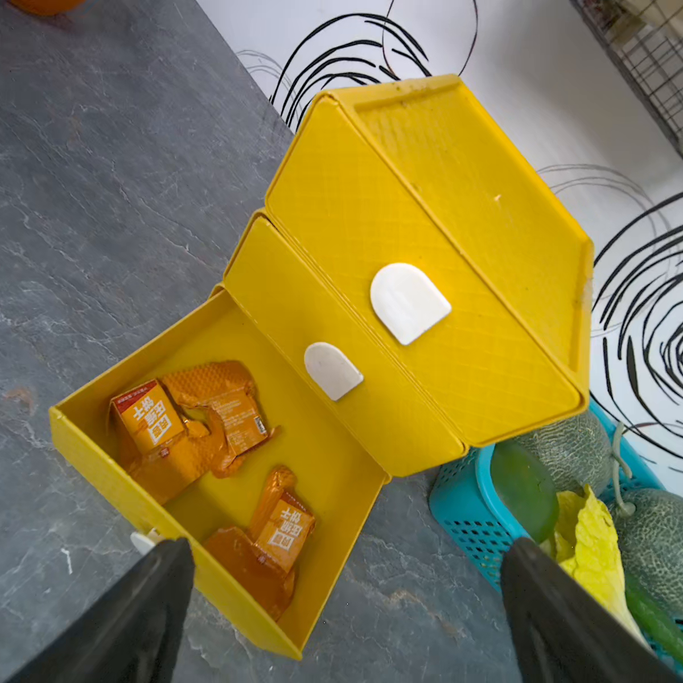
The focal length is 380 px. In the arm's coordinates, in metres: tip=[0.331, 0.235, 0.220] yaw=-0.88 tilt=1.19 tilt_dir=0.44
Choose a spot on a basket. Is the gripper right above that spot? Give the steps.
Basket: pixel (469, 510)
Going straight down, the gripper lands at: (168, 614)
Error right in the image ≈ 0.219 m
Error up in the image ≈ 0.078 m
Image right, in the arm's axes = (cos(yaw), sin(yaw)) = (cos(-0.88), sin(-0.88)) = (0.637, -0.771)
Image up, in the arm's axes = (-sin(yaw), cos(yaw)) = (0.771, 0.637)
Move = error right × image right + error up × image up = 0.219 × (0.637, -0.771) + 0.078 × (0.771, 0.637) = (0.200, -0.119) m
Target = tip + move = (0.331, 0.235) + (0.200, -0.119) = (0.531, 0.116) m
Length of the move = √(0.200² + (-0.119)²) = 0.233 m
Lined up (within 0.02 m)? 0.233 ≥ 0.02, so no
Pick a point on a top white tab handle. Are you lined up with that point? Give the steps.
Top white tab handle: pixel (412, 304)
Going straight down, the gripper lands at: (168, 614)
Error right in the image ≈ 0.046 m
Error up in the image ≈ 0.114 m
Image right, in the arm's axes = (cos(yaw), sin(yaw)) = (cos(-0.88), sin(-0.88)) = (0.637, -0.771)
Image up, in the arm's axes = (-sin(yaw), cos(yaw)) = (0.771, 0.637)
Move = error right × image right + error up × image up = 0.046 × (0.637, -0.771) + 0.114 × (0.771, 0.637) = (0.117, 0.037) m
Target = tip + move = (0.331, 0.235) + (0.117, 0.037) = (0.448, 0.272) m
Length of the move = √(0.117² + 0.037²) = 0.123 m
Lined up (within 0.02 m)? 0.123 ≥ 0.02, so no
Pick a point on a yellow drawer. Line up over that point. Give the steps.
Yellow drawer: pixel (404, 181)
Going straight down, the gripper lands at: (168, 614)
Error right in the image ≈ 0.016 m
Error up in the image ≈ 0.144 m
Image right, in the arm's axes = (cos(yaw), sin(yaw)) = (cos(-0.88), sin(-0.88)) = (0.637, -0.771)
Image up, in the arm's axes = (-sin(yaw), cos(yaw)) = (0.771, 0.637)
Move = error right × image right + error up × image up = 0.016 × (0.637, -0.771) + 0.144 × (0.771, 0.637) = (0.121, 0.079) m
Target = tip + move = (0.331, 0.235) + (0.121, 0.079) = (0.452, 0.314) m
Length of the move = √(0.121² + 0.079²) = 0.145 m
Lined up before the move (within 0.02 m)? 0.145 ≥ 0.02, so no
